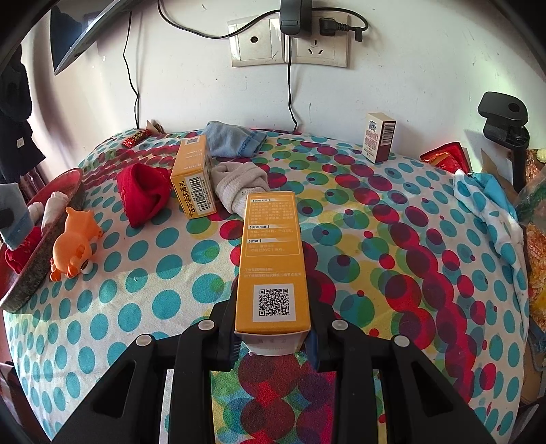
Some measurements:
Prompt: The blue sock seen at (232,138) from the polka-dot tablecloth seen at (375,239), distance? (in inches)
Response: 8.2 inches

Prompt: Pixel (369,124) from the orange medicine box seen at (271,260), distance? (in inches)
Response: 8.9 inches

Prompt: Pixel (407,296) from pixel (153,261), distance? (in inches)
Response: 8.1 inches

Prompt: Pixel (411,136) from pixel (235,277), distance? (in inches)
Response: 12.0 inches

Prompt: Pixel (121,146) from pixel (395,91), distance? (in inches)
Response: 20.3 inches

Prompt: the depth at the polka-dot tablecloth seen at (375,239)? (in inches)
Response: 6.4 inches

